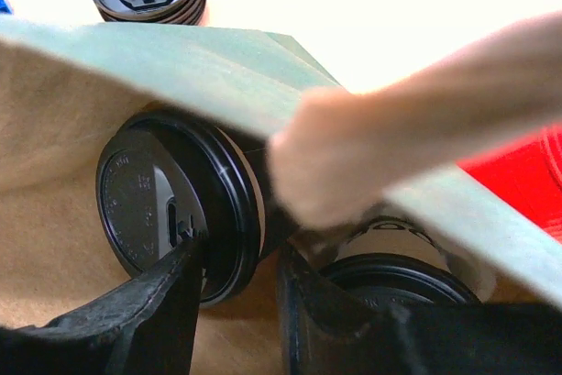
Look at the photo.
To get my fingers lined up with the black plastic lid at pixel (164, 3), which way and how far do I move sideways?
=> 2.6 inches left.
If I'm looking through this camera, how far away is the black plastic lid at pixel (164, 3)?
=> 12.1 inches.
